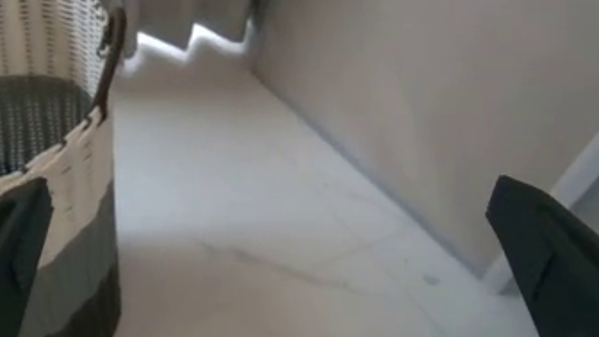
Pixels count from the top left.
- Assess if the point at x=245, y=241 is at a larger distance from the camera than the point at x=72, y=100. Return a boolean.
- True
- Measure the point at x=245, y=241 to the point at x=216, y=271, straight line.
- About 10.9cm.
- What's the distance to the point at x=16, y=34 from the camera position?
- About 98.4cm.
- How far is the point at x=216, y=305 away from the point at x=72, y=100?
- About 47.3cm.
